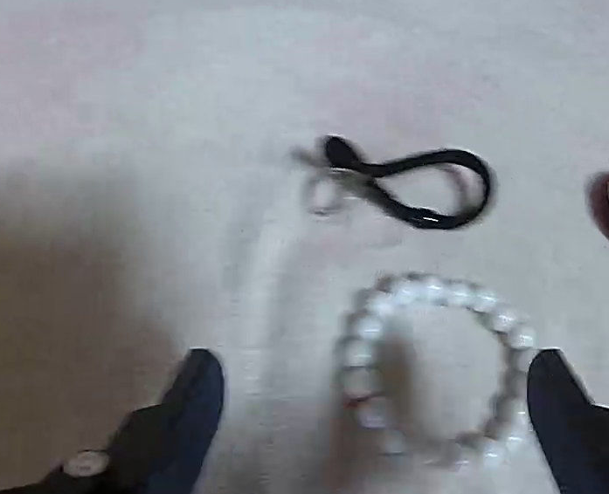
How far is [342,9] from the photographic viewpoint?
0.875ft

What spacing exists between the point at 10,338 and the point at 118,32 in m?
0.16

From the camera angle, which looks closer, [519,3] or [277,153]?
[277,153]

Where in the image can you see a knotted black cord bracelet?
(411,186)

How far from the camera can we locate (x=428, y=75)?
0.787 feet

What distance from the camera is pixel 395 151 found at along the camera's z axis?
21.2cm

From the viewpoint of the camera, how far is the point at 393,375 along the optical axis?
0.16m

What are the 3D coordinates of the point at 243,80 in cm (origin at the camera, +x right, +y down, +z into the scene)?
(-2.8, -7.2, 22.6)

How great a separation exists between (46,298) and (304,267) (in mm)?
88

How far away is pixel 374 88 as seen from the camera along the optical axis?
0.756ft

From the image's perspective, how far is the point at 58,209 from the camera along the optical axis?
0.18m

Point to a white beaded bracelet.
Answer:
[435,372]

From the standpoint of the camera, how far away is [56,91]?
21.3 cm

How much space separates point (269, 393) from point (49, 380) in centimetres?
6.8

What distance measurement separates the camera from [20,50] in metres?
0.23

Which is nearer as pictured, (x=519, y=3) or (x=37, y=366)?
(x=37, y=366)

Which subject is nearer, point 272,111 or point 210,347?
point 210,347

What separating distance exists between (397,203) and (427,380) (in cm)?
6.6

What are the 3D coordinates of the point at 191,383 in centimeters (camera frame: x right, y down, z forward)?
(-2.3, 2.7, 10.3)
